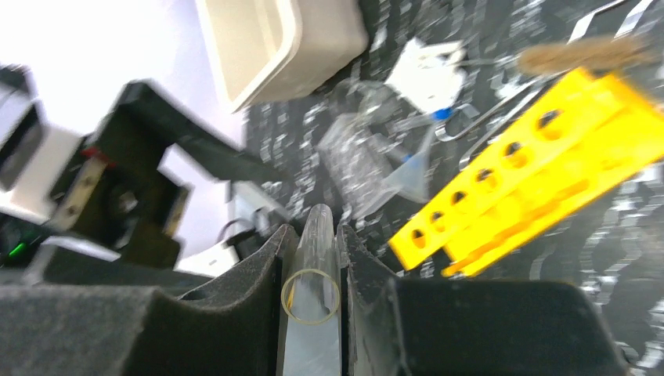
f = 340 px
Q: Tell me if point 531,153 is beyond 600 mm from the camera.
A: No
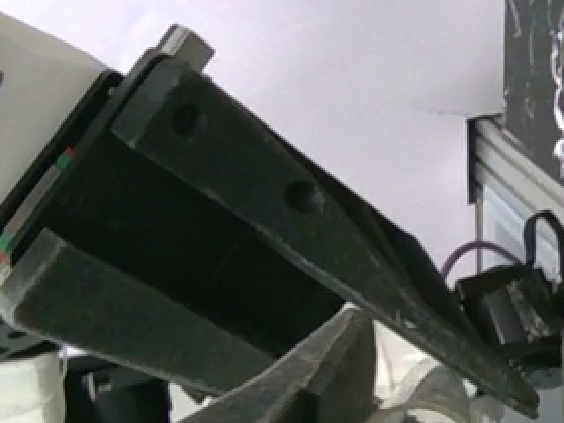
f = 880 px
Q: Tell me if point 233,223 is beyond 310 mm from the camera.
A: No
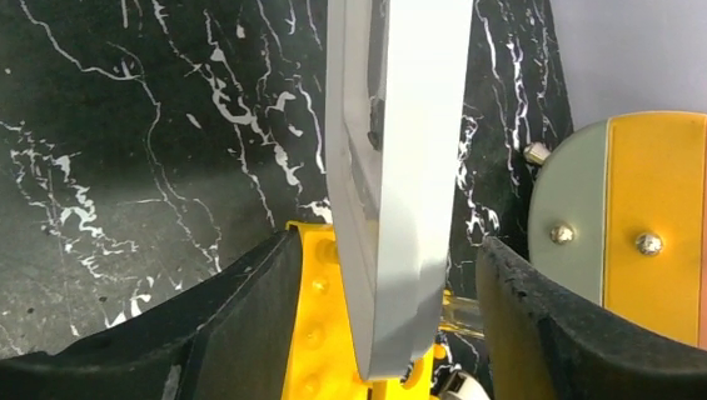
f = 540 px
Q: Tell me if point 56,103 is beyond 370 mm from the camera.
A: No
